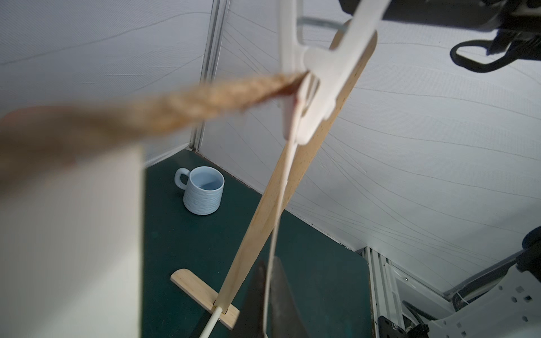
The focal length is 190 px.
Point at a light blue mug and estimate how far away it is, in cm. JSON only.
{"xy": [203, 197], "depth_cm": 48.1}
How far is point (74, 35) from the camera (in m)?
0.295
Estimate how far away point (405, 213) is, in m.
0.566
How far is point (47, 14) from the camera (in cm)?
25.9
